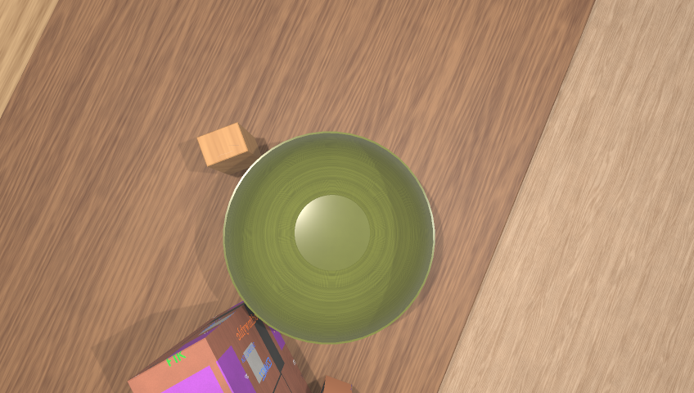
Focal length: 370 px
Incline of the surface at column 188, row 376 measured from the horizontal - 0 degrees
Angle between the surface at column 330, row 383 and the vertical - 0 degrees
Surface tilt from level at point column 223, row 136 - 0 degrees
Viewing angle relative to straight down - 3 degrees
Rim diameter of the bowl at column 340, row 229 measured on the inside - 19 cm
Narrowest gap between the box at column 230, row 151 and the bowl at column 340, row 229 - 2 cm
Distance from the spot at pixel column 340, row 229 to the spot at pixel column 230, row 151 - 15 cm
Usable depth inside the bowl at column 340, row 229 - 9 cm
